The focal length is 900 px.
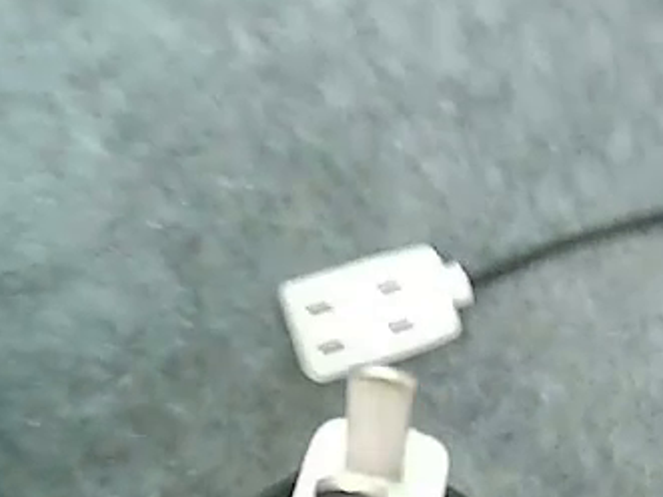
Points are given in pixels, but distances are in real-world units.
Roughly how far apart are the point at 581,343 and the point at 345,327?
0.082m

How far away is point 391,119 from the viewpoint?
290 mm

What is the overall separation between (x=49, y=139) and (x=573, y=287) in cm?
16.8

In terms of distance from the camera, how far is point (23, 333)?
28.0cm

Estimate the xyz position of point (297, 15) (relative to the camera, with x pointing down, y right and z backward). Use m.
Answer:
(-0.071, -0.010, -0.290)

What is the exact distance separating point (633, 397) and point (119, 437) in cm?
16.5

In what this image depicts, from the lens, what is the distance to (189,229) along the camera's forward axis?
0.285 metres

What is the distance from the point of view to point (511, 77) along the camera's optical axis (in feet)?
0.960

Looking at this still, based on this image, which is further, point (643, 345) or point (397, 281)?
point (643, 345)

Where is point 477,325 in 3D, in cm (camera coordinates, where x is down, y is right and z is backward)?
(2.5, 4.7, -28.9)

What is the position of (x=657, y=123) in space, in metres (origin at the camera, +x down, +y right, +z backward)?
(-0.042, 0.108, -0.295)

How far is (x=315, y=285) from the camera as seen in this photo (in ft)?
0.878

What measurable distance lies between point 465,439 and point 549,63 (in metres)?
0.125

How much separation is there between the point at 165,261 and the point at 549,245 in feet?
0.399

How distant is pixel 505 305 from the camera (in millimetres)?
289

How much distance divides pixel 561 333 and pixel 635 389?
0.032 metres

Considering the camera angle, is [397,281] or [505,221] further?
[505,221]

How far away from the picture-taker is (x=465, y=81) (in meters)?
0.292

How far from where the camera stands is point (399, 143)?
29.0 cm

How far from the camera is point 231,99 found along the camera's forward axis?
0.288 metres
